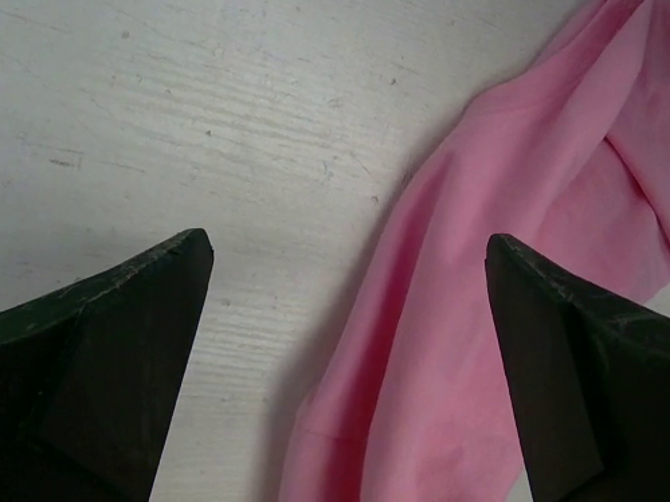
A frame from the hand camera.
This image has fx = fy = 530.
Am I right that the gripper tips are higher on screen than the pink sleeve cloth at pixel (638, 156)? No.
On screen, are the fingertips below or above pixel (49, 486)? In the 2D image, the fingertips are above pixel (49, 486).
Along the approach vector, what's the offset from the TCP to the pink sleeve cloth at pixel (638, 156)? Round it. 0.11 m along the approach axis.
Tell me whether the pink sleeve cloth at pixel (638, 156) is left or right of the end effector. Right, no doubt.
